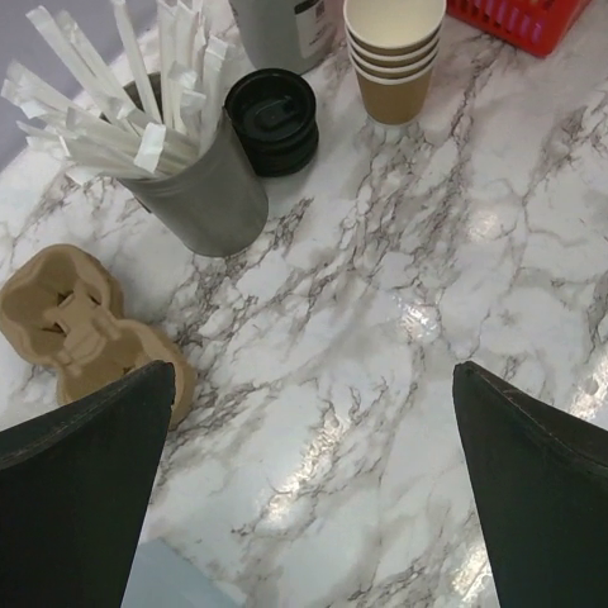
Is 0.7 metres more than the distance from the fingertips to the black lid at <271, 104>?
Yes.
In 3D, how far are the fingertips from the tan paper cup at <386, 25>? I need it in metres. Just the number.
0.400
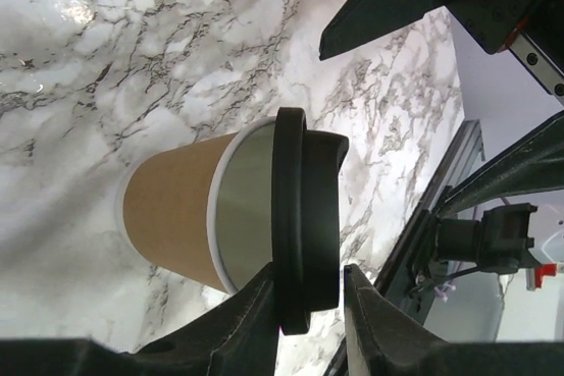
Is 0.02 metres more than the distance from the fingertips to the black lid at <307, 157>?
No.
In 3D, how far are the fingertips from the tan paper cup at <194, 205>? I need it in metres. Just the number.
0.052
